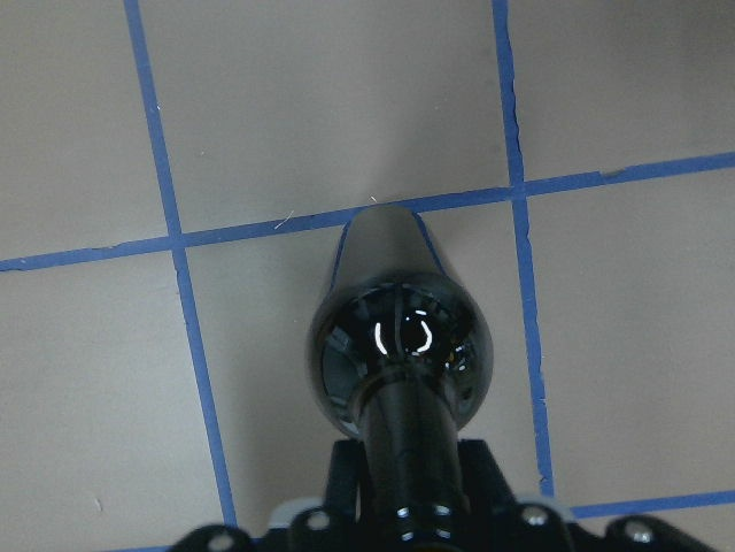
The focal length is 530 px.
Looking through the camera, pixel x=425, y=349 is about 7 in away.
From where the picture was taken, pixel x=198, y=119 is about 14 in away.
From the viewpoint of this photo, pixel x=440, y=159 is 14 in away.
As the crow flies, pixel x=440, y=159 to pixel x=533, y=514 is 11 in.
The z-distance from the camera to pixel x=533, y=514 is 4 in.
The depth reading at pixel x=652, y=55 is 13 in.
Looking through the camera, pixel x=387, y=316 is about 7 in away.
